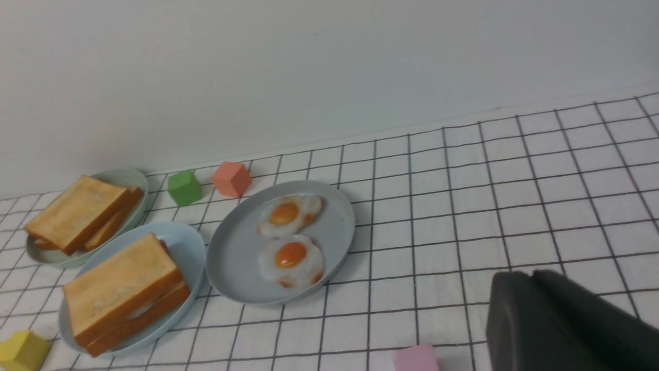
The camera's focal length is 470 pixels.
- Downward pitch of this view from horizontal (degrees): 42
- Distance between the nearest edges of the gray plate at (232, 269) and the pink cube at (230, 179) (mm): 37
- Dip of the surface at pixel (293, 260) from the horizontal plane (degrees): 10
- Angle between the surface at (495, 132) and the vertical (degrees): 90
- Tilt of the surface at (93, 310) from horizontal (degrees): 12
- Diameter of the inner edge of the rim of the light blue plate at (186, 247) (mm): 184
